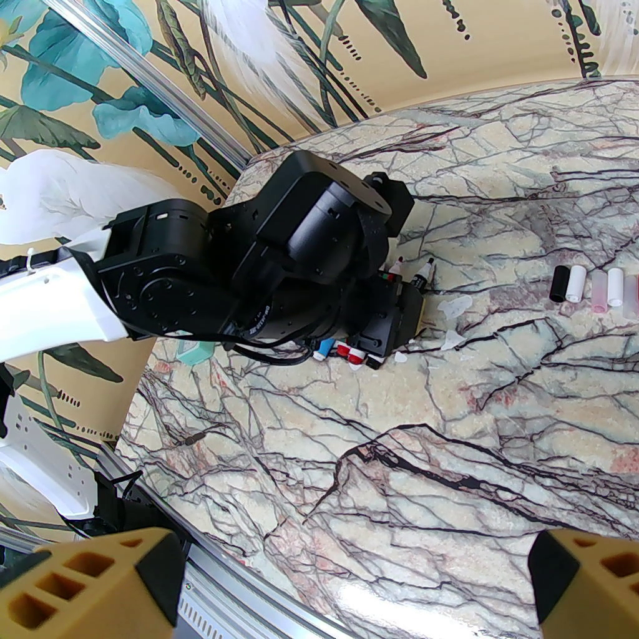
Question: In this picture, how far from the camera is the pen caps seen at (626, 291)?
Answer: 12.2 inches

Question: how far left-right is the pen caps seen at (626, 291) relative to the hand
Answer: right: 9.1 inches

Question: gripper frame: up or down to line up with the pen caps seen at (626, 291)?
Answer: down

